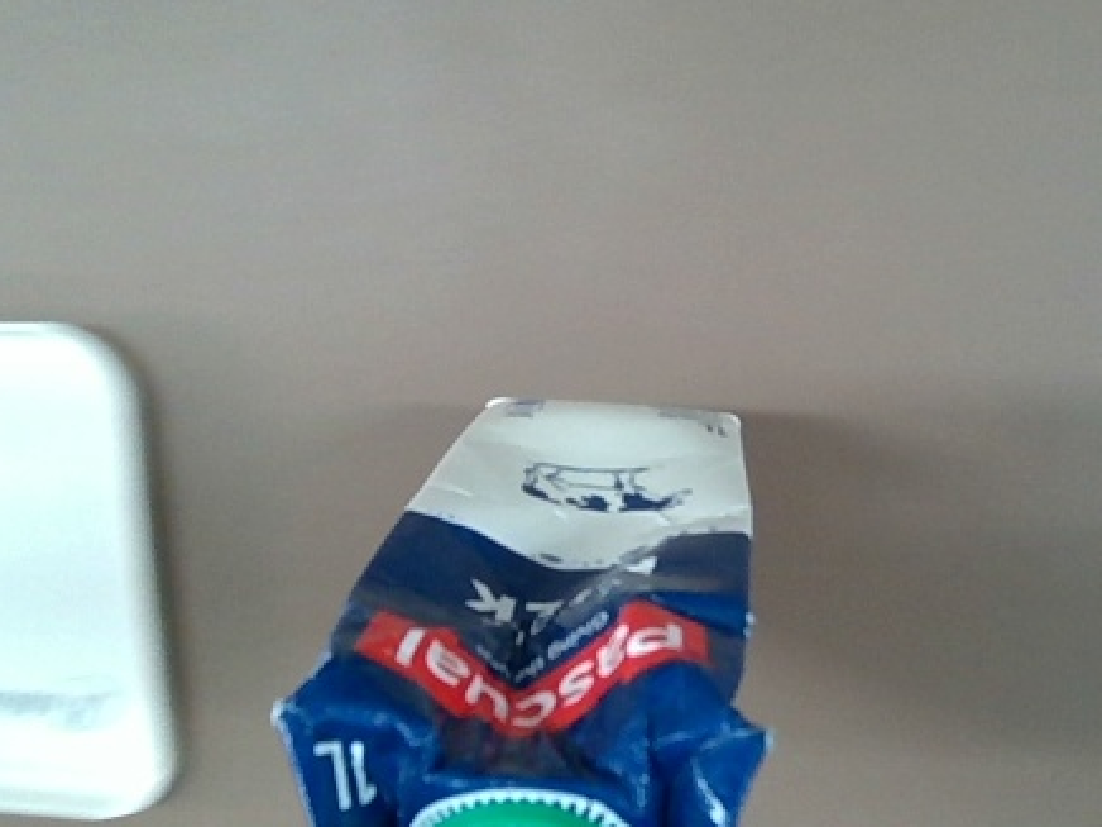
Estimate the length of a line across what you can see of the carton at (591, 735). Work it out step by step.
True span ≈ 5.7 cm
Edges: (284, 735), (764, 735)
Span in pixels = 764 - 284 = 480 px
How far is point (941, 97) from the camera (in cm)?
32.9
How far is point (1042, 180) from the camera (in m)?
0.331
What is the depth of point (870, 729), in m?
0.386
